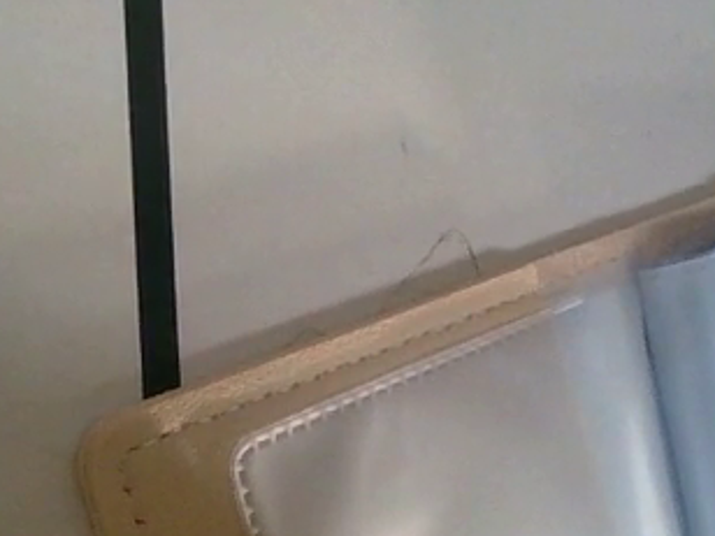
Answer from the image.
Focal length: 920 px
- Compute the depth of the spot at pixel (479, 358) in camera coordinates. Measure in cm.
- Approximately 10.7cm.
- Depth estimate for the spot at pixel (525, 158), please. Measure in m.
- Looks like 0.117m.
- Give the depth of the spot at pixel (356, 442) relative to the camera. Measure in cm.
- About 9.8cm.
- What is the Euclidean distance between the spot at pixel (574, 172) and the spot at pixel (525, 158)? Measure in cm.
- About 0.9cm, straight-line.
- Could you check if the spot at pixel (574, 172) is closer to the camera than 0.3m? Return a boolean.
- True
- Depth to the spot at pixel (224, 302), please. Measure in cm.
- Estimated at 9.2cm.
